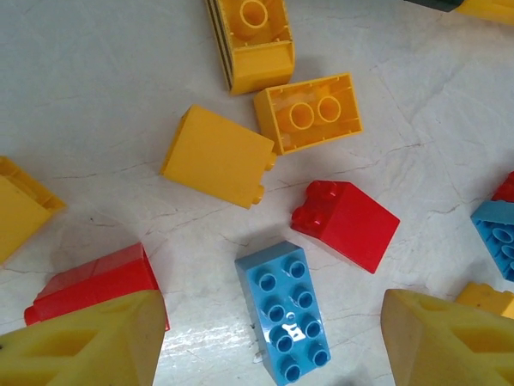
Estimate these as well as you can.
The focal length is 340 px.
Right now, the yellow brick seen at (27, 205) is 9.0cm from the gripper tips.
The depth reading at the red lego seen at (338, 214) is 16.1cm.
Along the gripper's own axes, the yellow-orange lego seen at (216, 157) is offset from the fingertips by 2.2cm left, 2.0cm up and 6.0cm forward.
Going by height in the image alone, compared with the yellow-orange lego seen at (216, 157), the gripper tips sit lower.
